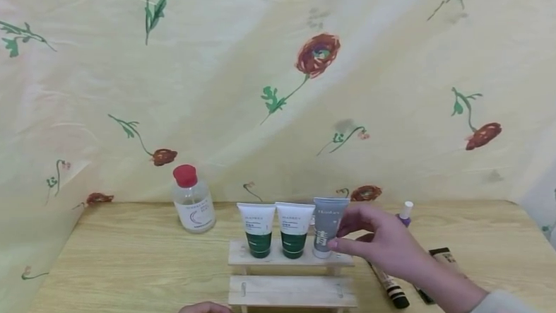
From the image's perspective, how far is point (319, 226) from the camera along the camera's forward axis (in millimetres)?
478

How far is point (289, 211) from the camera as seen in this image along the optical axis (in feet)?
1.534

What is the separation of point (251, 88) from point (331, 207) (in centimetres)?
26.0

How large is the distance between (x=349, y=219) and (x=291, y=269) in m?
0.186

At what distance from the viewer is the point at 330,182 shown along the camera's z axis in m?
0.754

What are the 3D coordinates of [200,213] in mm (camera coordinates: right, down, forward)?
(-160, 130, 670)

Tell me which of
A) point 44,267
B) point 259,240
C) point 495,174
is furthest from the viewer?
point 495,174

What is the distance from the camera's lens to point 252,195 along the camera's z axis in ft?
2.545

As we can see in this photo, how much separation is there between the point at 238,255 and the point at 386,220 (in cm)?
23.6

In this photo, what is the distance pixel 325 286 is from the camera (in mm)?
522

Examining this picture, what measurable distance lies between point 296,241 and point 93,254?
45.9 centimetres

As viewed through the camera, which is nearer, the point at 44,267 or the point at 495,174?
the point at 44,267

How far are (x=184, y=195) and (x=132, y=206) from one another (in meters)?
0.226

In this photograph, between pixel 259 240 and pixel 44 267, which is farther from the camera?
pixel 44 267

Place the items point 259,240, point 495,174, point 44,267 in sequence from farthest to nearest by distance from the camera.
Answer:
point 495,174 > point 44,267 > point 259,240

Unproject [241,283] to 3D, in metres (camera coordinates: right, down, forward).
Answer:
(-0.059, 0.231, 0.533)

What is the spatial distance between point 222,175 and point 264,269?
23.9 cm

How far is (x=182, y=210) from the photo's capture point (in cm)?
66.1

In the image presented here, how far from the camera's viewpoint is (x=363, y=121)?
63.1cm

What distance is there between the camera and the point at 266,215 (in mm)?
466

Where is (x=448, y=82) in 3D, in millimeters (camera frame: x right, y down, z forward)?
(273, -132, 582)

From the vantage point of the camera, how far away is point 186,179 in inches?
24.80
